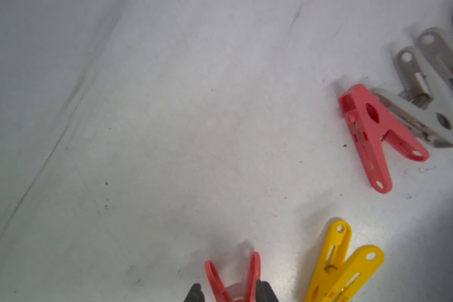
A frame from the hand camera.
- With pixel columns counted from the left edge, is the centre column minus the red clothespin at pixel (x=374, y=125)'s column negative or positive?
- Negative
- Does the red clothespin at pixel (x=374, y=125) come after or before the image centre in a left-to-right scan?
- After
